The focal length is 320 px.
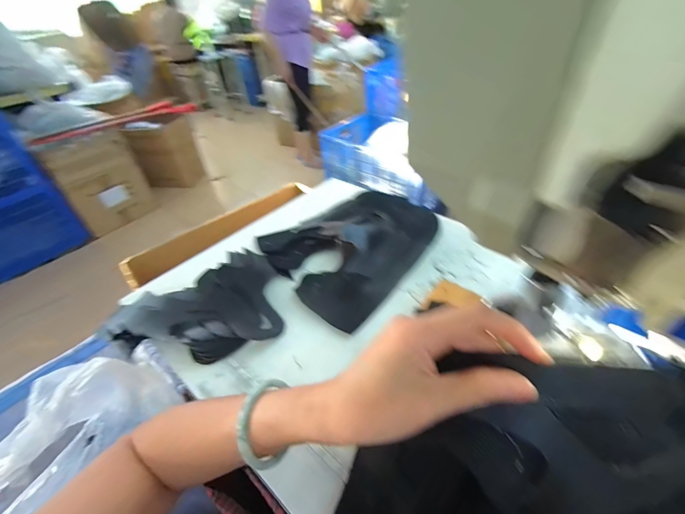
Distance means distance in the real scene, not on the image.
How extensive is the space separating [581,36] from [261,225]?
2.251 ft

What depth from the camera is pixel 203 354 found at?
423mm

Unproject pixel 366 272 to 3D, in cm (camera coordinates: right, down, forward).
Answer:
(4.0, 2.6, 51.9)

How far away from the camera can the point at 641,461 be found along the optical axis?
180 mm

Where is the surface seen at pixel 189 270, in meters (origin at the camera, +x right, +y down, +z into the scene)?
(-0.302, 0.026, 0.622)

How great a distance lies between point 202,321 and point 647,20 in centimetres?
48.3

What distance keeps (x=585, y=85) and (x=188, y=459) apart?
0.33 metres

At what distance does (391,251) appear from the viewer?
552mm

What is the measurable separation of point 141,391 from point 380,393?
479 millimetres

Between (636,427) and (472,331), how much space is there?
0.360 feet

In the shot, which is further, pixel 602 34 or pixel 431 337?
pixel 431 337

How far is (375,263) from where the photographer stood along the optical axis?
0.53 metres

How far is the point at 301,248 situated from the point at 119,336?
309mm

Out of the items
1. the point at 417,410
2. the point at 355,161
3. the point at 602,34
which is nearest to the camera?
the point at 602,34

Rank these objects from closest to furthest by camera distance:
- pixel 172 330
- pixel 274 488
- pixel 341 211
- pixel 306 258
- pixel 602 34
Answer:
pixel 602 34, pixel 274 488, pixel 172 330, pixel 306 258, pixel 341 211

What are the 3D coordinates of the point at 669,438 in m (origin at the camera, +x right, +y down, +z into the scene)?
(0.192, 0.106, 0.185)

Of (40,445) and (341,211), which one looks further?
(341,211)

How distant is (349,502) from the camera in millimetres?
287

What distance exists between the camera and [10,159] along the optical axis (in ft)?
6.35

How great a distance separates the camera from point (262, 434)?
0.716 feet

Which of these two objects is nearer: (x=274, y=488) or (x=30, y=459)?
(x=274, y=488)

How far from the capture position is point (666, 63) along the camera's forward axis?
0.08 m

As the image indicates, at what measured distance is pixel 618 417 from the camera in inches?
7.21
